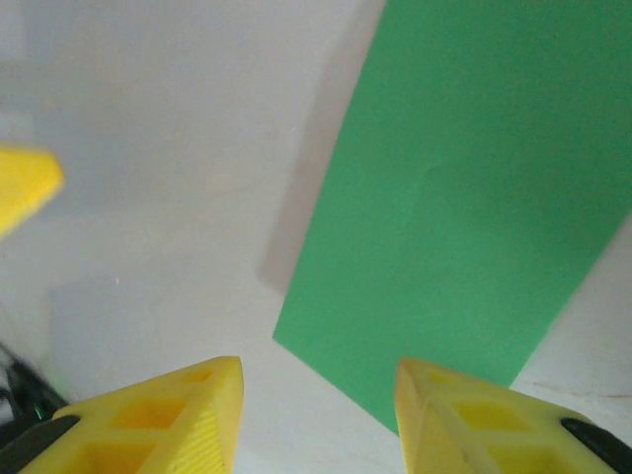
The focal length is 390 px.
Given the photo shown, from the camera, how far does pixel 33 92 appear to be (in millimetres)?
299

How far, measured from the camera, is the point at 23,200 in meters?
0.183

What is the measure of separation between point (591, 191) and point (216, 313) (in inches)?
7.43

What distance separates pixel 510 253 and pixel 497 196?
0.067 ft

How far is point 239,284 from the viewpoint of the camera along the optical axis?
212 millimetres

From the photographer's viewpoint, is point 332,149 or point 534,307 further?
point 332,149

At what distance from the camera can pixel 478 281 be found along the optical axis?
0.466 ft

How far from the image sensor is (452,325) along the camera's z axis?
150 mm

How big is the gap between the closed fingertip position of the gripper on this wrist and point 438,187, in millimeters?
85

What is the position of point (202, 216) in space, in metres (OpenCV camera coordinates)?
(-0.062, -0.011, 0.218)

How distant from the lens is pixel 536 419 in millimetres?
64

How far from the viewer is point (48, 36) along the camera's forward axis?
271 mm

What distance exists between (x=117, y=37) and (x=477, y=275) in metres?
0.239

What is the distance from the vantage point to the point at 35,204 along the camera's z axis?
18.6cm

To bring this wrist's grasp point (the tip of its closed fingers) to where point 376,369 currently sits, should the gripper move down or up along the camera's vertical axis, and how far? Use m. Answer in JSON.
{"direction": "down", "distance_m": 0.026}

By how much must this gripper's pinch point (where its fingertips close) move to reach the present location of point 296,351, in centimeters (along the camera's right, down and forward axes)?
(-1.0, 2.5, 10.4)

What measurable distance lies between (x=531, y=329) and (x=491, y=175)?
0.056 metres

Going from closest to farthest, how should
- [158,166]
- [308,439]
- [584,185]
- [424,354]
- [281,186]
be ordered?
[584,185] → [424,354] → [281,186] → [308,439] → [158,166]

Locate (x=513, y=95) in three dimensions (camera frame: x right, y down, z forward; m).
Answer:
(0.065, -0.046, 0.125)

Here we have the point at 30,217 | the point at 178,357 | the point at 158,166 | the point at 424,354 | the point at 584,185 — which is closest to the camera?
the point at 584,185

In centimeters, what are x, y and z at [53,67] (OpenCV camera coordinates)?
(-18.7, -12.2, 27.6)

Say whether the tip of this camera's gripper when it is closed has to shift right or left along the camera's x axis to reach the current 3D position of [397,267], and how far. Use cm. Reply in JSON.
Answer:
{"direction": "right", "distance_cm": 3.3}

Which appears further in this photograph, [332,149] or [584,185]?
[332,149]

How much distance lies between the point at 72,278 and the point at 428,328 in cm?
29.8

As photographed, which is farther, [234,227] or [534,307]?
[234,227]

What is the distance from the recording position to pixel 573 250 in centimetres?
12.4

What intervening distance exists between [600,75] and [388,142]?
0.068m
